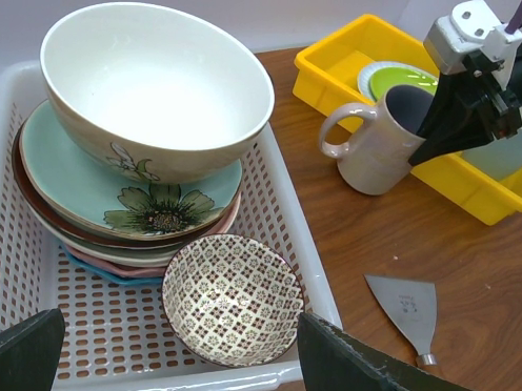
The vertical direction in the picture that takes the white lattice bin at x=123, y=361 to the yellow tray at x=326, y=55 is up.
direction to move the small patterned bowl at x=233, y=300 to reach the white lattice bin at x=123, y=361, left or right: left
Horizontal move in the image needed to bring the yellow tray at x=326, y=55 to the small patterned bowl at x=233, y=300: left.
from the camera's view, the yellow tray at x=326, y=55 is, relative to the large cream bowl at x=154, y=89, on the right.
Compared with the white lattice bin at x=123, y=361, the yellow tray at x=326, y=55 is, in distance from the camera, farther.
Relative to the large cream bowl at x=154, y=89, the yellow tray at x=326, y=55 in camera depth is farther.
